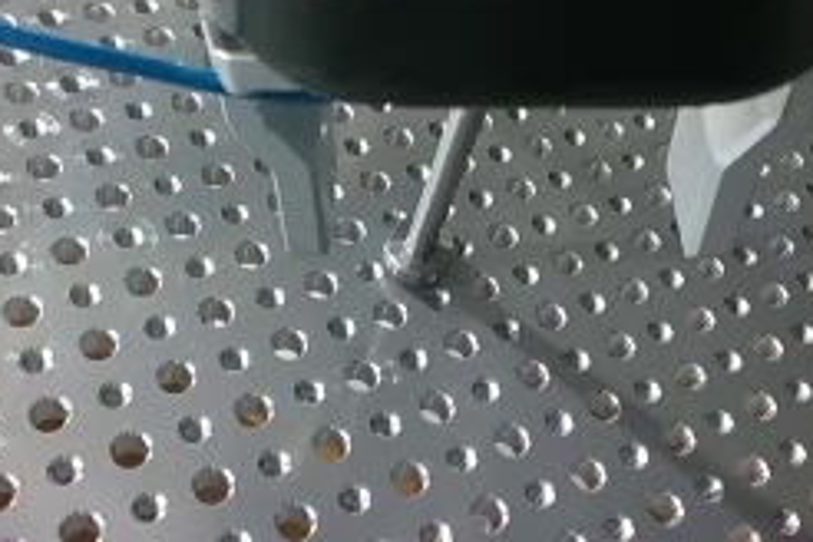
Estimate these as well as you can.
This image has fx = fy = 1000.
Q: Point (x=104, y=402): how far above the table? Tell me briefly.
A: It's 0.0 centimetres up.
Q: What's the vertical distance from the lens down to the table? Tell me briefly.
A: The camera is at 21.6 centimetres.
